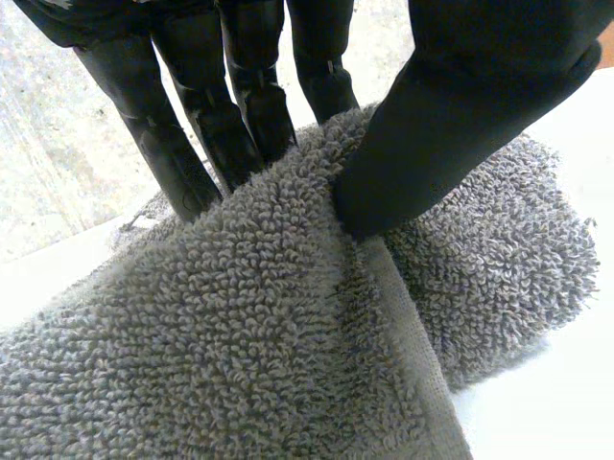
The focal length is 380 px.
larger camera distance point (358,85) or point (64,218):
point (358,85)
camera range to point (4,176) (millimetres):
497
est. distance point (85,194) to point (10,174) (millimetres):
91
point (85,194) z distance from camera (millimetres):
553
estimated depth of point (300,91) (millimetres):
734
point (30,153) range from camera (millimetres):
509
